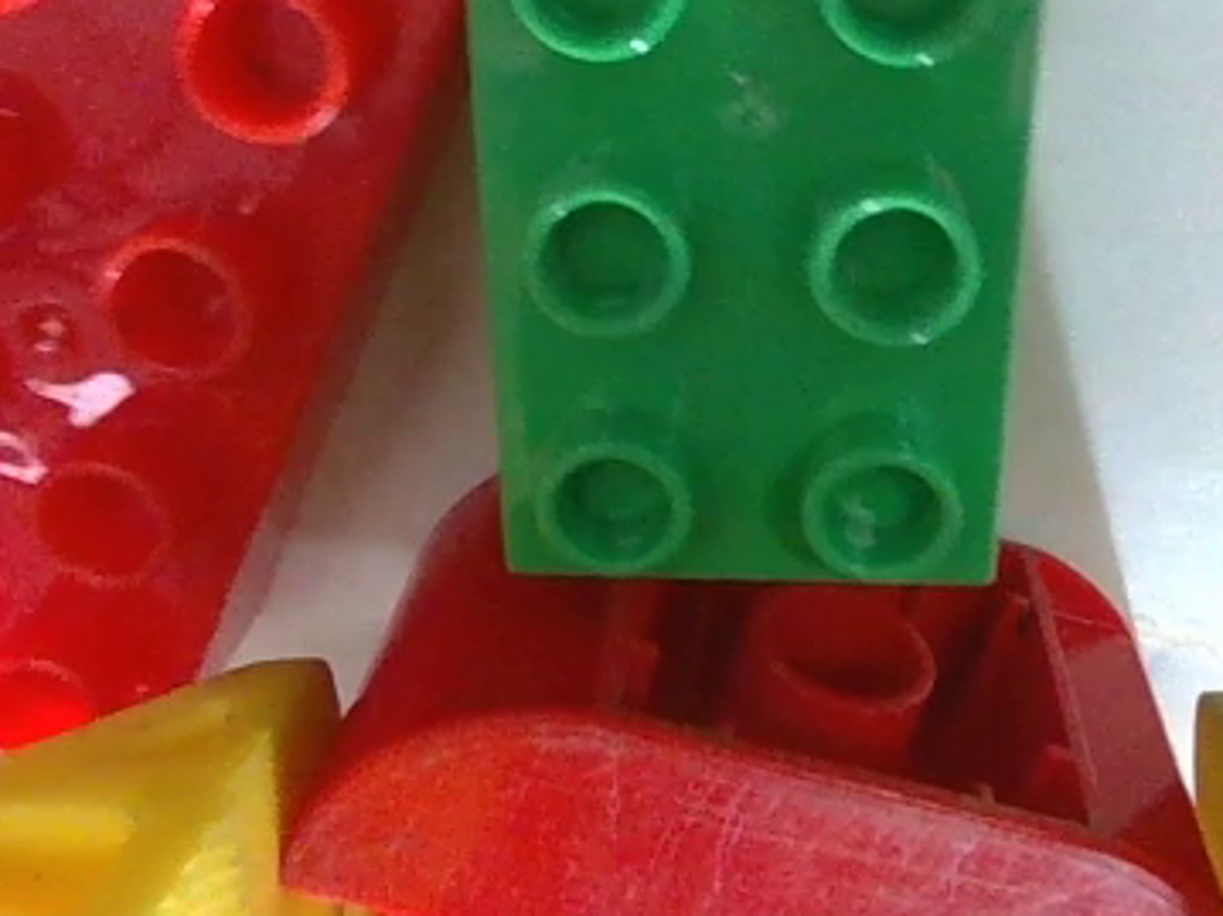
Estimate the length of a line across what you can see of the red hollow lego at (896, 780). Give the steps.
Physical span ≈ 5.1 cm
Opposite edges: (382, 655), (1202, 855)
Apparent span = √((1202 − 382)² + (855 − 655)²) = 844 px
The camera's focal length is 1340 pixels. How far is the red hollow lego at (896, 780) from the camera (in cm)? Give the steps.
Distance from the camera = focal length × physical span ÷ apparent span = 1340 × 5.1 ÷ 844 = 8.1 cm
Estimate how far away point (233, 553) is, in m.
0.084
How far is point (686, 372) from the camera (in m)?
0.079
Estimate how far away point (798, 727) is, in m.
0.082
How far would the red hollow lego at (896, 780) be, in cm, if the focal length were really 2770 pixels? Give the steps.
Distance from the camera = focal length × physical span ÷ apparent span = 2770 × 5.1 ÷ 844 = 16.7 cm
